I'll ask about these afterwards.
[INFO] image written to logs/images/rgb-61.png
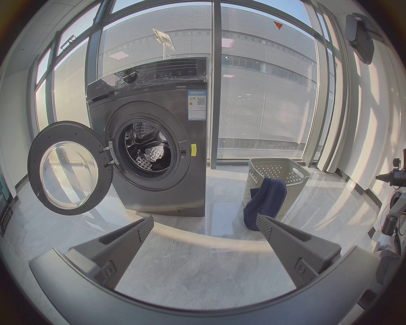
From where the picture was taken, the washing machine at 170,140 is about 44.1 cm away.
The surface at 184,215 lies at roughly 66.9 cm from the camera.
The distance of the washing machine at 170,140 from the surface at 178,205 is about 39.9 cm.
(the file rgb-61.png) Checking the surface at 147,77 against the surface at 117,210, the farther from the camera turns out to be the surface at 117,210.
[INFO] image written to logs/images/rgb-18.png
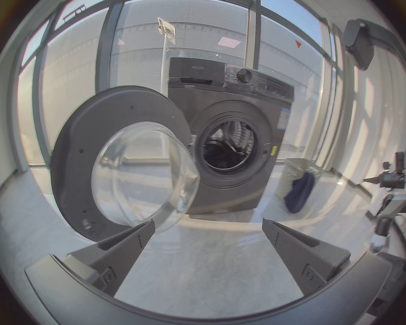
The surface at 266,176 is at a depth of 63.6 cm.
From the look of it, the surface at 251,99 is 42.4 cm from the camera.
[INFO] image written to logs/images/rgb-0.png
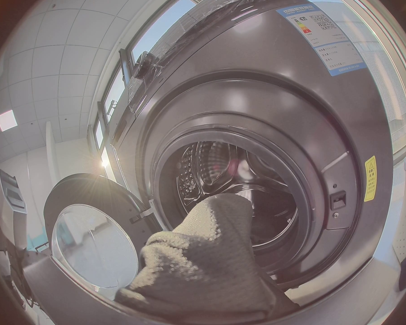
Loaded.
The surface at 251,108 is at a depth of 12.4 cm.
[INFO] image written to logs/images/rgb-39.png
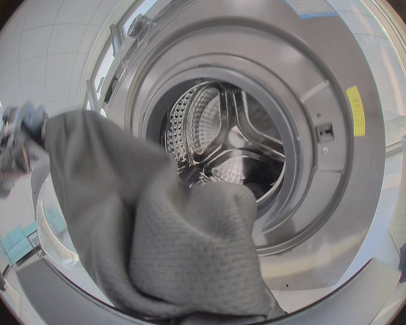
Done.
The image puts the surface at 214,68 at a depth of 13.6 cm.
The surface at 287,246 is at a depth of 16.4 cm.
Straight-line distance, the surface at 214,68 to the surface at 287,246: 31.8 cm.
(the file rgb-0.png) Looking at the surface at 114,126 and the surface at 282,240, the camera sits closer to the surface at 282,240.
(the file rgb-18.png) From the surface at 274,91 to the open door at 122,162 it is 61.2 cm.
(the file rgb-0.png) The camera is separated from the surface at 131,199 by 27.8 cm.
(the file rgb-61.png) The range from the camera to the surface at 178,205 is 62.5 cm.
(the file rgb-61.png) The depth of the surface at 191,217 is 69.0 cm.
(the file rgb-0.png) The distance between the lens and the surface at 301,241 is 11.4 cm.
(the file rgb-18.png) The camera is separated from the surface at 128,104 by 19.2 cm.
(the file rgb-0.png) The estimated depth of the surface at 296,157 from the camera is 10.9 cm.
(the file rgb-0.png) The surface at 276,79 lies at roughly 9.6 cm from the camera.
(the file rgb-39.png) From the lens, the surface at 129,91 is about 22.9 cm away.
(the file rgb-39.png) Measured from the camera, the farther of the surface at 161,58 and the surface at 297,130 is the surface at 161,58.
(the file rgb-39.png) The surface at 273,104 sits 12.0 cm from the camera.
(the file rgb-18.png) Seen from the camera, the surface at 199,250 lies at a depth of 51.4 cm.
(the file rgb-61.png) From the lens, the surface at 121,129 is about 41.3 cm away.
